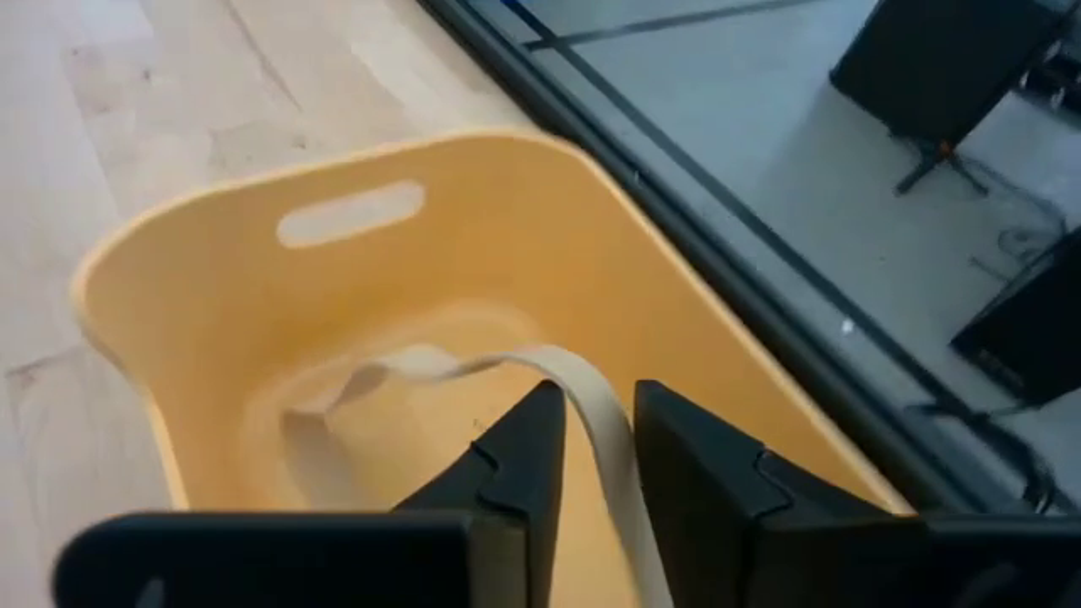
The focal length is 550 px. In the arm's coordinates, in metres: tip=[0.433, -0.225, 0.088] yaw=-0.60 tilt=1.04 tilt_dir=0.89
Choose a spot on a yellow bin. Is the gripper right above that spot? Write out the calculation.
Yellow bin: at (512, 259)
Spot straight below the gripper: (594, 408)
Offset right in the image ≈ -0.016 m
Offset up in the image ≈ 0.092 m
Image right, in the arm's axes = (cos(yaw), sin(yaw)) = (cos(-0.60), sin(-0.60)) = (0.825, -0.565)
Image up, in the arm's axes = (-sin(yaw), cos(yaw)) = (0.565, 0.825)
Move = offset right × image right + offset up × image up = -0.016 × (0.825, -0.565) + 0.092 × (0.565, 0.825) = (0.039, 0.085) m
Goal = tip + move = (0.433, -0.225) + (0.039, 0.085) = (0.472, -0.140) m
Distance to move = √(0.039² + 0.085²) = 0.094 m
Lined up (within 0.02 m)? 0.094 ≥ 0.02, so no
